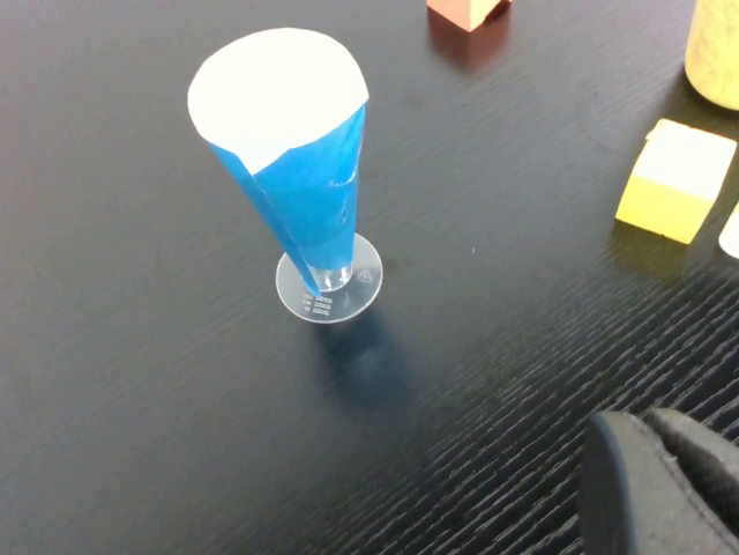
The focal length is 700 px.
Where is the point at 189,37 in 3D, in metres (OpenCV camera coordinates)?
(-0.115, -0.155, 0.444)

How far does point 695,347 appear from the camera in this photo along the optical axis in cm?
30.8

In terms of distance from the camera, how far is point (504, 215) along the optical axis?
13.90 inches

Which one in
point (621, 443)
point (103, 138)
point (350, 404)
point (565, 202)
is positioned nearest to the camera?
point (621, 443)

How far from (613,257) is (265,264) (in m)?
0.169

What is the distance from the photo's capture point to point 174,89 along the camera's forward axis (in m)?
0.421

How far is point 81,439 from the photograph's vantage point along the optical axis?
0.313m

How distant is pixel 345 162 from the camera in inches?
9.55

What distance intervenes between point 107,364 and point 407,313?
5.59 inches

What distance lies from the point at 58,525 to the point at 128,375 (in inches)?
2.72

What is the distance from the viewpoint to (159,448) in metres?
0.307

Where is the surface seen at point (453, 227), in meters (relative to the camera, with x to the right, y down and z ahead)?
(0.041, -0.029, 0.352)

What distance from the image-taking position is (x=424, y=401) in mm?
307

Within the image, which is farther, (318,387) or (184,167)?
(184,167)

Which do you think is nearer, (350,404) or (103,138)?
(350,404)

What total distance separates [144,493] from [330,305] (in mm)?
114

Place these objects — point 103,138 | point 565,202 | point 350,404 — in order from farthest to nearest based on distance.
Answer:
point 103,138 → point 565,202 → point 350,404

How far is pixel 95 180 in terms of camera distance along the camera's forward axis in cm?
39.0

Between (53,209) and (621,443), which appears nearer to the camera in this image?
(621,443)

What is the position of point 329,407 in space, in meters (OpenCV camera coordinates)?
(-0.019, 0.054, 0.309)

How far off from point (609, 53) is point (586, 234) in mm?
126

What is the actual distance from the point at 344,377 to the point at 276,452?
4.4cm

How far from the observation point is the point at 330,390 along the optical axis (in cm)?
31.4
